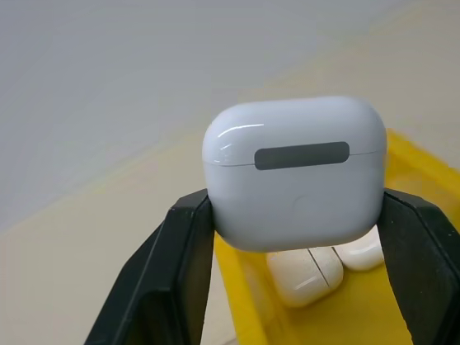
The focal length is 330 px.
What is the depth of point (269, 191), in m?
0.09
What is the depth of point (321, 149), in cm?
8.3
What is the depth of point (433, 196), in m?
0.15
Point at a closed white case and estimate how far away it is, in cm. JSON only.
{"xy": [295, 172], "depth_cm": 8.4}
